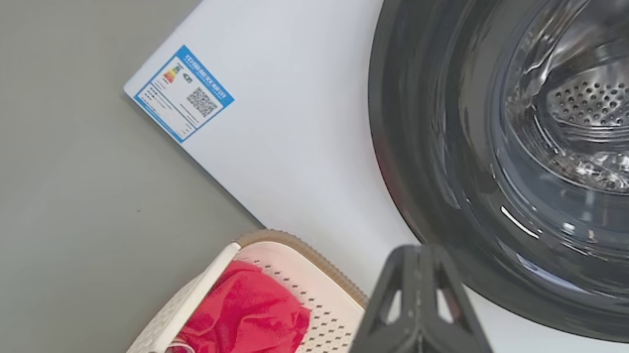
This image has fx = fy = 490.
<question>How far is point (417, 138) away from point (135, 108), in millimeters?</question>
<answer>Around 356 millimeters</answer>
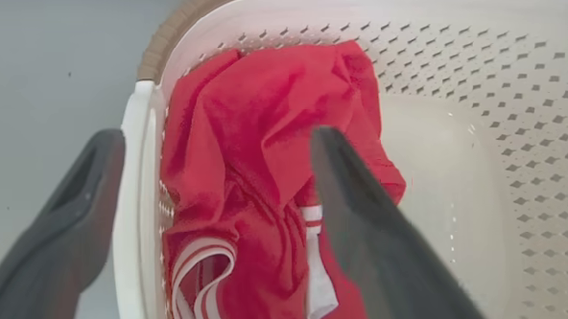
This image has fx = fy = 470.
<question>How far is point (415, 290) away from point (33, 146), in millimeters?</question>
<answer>Around 328 millimeters</answer>
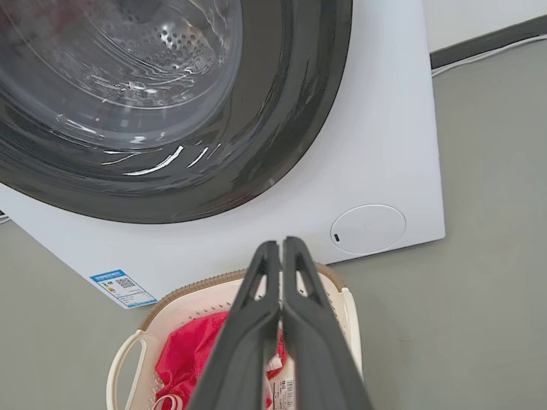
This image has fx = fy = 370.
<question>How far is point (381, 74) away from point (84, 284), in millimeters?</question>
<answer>Around 797 millimeters</answer>
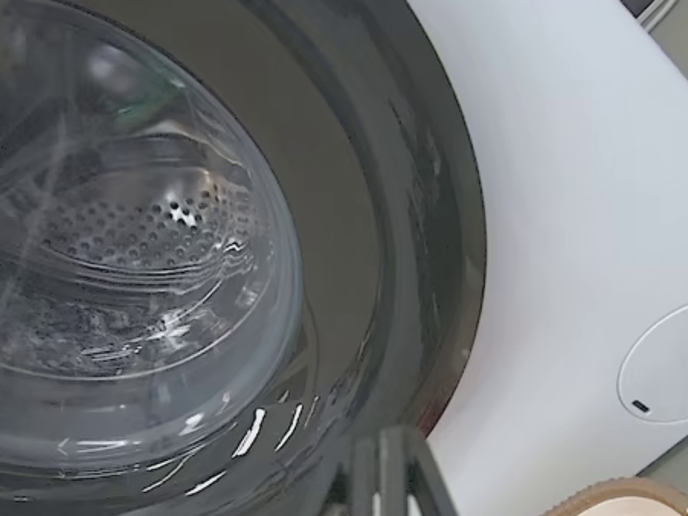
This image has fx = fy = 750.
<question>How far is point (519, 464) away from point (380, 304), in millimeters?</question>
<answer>Around 196 millimeters</answer>
